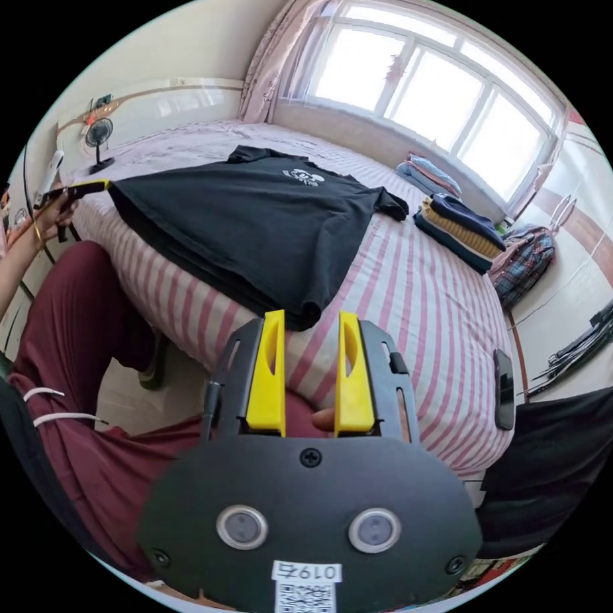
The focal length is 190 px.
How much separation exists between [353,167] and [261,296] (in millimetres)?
984

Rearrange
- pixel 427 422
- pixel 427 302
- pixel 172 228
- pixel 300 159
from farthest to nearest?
pixel 300 159 > pixel 427 302 > pixel 172 228 > pixel 427 422

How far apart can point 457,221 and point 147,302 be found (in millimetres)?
831

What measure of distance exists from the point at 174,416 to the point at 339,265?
2.567 feet

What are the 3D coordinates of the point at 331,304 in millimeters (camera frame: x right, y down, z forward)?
(33, -3, 242)

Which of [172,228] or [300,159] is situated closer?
[172,228]

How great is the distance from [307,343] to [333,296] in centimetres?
7.8

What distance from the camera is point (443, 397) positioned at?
203 millimetres

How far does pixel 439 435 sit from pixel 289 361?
9.94 inches

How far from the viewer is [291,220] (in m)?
0.328

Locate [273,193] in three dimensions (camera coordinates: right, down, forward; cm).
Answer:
(-7.6, -25.9, 38.3)

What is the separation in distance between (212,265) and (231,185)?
0.920 ft

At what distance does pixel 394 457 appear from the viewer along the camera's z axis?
0.040 meters

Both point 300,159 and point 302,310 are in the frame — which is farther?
point 300,159

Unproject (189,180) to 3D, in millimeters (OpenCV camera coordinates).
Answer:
(-299, -323, 359)

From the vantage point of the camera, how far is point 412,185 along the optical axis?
0.976 m

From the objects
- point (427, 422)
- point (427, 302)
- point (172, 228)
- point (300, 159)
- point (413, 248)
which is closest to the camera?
point (427, 422)

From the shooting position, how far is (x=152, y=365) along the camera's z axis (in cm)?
52.8

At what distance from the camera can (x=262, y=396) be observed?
0.215 feet

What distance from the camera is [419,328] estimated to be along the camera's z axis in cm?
25.4

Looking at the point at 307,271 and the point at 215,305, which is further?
the point at 307,271

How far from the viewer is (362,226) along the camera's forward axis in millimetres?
392

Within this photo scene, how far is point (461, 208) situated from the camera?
1.668ft
